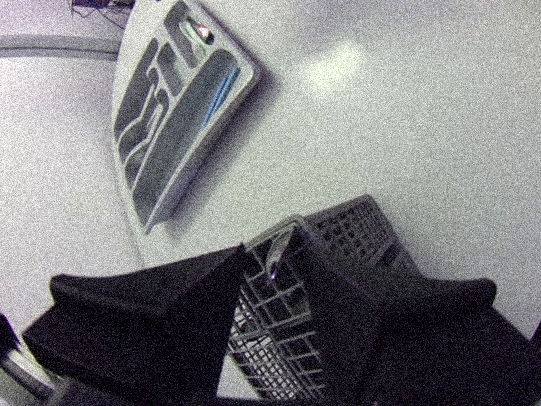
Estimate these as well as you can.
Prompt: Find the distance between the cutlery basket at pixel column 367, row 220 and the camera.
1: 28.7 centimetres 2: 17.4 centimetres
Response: 2: 17.4 centimetres

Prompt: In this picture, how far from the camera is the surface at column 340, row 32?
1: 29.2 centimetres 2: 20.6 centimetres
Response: 2: 20.6 centimetres

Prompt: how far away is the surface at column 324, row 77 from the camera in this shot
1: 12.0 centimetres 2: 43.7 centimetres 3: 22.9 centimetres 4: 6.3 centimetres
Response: 3: 22.9 centimetres

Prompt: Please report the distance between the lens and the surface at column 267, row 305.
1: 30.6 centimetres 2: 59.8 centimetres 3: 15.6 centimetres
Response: 3: 15.6 centimetres

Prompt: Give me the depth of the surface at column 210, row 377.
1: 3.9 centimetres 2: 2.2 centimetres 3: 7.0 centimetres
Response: 3: 7.0 centimetres

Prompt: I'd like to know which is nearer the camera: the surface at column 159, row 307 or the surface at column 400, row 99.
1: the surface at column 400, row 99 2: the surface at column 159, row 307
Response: 2: the surface at column 159, row 307

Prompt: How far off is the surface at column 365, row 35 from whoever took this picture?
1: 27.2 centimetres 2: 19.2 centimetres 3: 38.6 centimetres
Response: 2: 19.2 centimetres

